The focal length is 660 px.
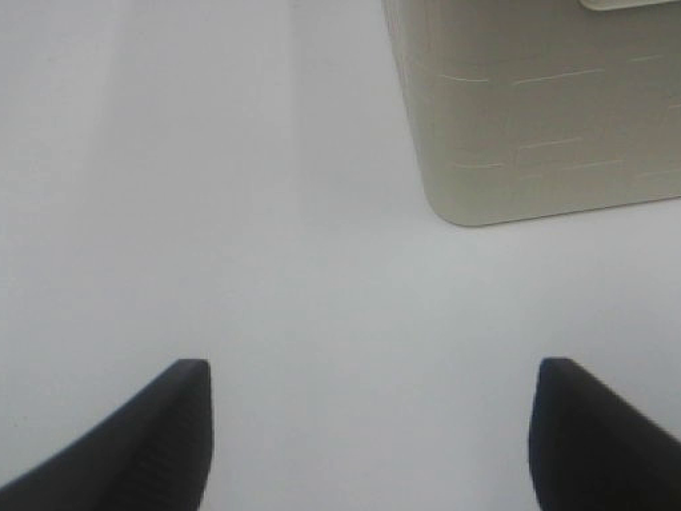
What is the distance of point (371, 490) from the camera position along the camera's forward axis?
353 mm

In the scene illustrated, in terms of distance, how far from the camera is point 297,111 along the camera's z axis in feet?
1.762

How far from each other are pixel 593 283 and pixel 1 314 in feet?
1.236

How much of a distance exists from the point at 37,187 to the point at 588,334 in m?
0.403

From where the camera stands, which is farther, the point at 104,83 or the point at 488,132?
the point at 104,83

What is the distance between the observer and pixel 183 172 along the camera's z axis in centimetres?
50.8

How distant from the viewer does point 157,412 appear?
3.81 inches

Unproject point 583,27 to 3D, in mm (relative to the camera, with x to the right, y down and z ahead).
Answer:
(111, -105, 300)

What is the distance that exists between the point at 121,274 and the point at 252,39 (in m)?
0.263

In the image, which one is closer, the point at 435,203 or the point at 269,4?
the point at 435,203

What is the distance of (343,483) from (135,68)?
0.409 metres

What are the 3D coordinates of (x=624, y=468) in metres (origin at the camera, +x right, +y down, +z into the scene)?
(0.036, 0.027, 0.084)

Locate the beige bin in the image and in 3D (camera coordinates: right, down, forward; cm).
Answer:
[571, 84], at (11.7, -8.6, 33.2)

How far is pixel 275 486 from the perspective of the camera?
1.180ft

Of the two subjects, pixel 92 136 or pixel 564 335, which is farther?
pixel 92 136

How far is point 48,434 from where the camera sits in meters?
0.392

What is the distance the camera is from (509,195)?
413 mm

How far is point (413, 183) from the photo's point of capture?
0.479 meters
